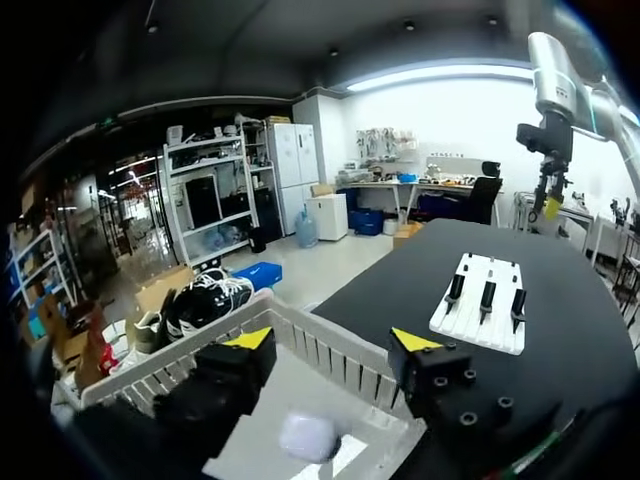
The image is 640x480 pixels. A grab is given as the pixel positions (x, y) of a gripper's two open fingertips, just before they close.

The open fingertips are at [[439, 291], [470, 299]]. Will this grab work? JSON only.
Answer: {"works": true}

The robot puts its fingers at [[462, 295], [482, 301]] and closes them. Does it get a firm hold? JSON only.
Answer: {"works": false, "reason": "misses"}

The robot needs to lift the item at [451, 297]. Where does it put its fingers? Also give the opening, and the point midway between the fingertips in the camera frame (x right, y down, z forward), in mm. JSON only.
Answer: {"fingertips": [[444, 291], [464, 298]], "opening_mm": 39, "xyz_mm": [204, 73, 313]}

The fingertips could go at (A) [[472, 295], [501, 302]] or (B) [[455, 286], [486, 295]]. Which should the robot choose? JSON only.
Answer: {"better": "A", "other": "finger_hits_object"}

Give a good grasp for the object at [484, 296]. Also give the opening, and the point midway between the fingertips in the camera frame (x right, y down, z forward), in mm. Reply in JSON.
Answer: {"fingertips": [[474, 302], [496, 307]], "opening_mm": 43, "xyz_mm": [244, 86, 270]}

